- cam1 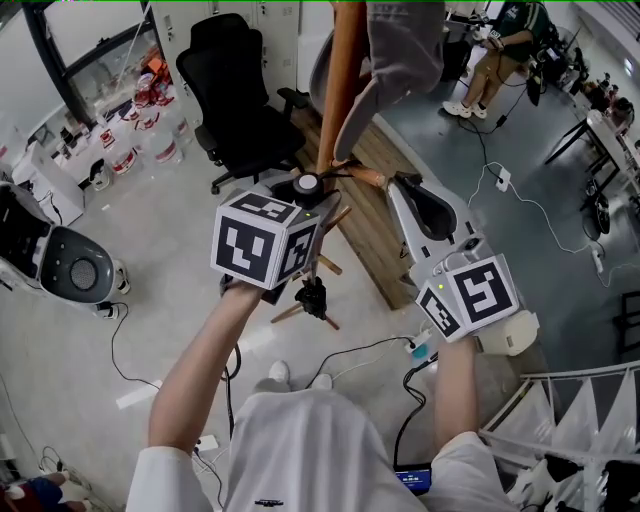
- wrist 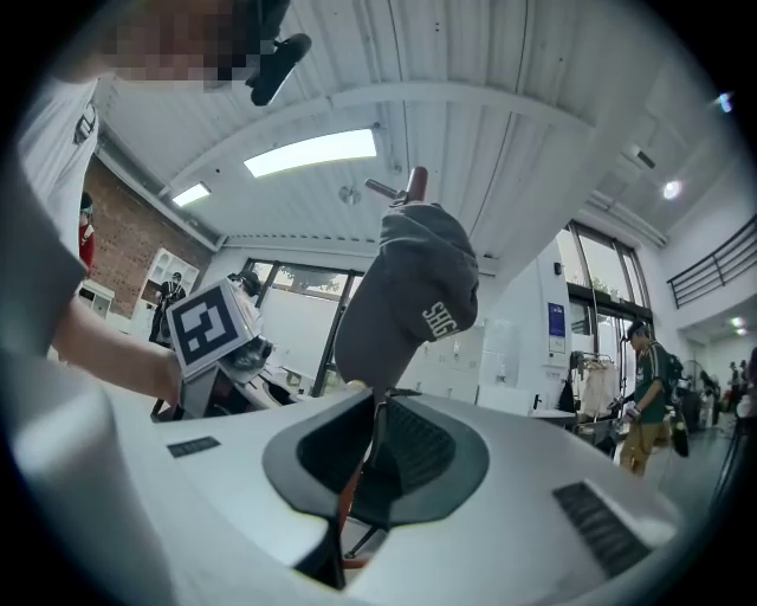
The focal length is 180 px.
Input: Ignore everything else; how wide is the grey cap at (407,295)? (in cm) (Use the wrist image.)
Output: 12.2 cm
